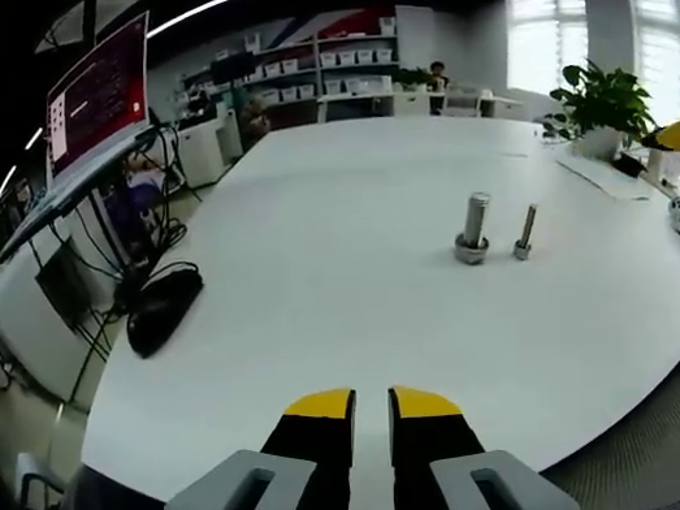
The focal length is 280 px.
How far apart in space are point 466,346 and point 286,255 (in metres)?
0.21

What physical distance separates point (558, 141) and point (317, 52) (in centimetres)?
486.1

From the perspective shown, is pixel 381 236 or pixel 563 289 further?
pixel 381 236

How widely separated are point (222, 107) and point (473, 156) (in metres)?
3.99

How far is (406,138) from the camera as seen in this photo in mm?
678

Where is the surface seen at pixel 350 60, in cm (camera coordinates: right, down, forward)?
(9.8, -353.5, 409.7)

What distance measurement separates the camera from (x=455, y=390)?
0.509 feet

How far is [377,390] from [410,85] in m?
3.58

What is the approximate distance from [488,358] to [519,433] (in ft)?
0.21

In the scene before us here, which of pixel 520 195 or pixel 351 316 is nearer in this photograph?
pixel 351 316

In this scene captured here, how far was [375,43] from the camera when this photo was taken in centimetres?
391.0

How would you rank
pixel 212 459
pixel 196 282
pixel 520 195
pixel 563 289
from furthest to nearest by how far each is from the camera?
pixel 520 195 > pixel 196 282 > pixel 563 289 > pixel 212 459

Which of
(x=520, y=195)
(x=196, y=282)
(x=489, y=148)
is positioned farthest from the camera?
(x=489, y=148)

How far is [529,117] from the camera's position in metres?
2.79

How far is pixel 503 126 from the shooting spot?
82.8 cm

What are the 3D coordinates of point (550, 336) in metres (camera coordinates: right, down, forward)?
(0.170, 0.065, 0.168)

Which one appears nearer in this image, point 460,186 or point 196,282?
point 196,282

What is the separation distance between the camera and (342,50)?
4.00 metres

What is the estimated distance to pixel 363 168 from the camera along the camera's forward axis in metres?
0.51

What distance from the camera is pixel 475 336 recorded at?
0.19 m

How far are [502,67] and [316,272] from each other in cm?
475.1

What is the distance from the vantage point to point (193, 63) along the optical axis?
376.2cm

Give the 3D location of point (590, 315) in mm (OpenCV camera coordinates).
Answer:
(229, 54, 169)
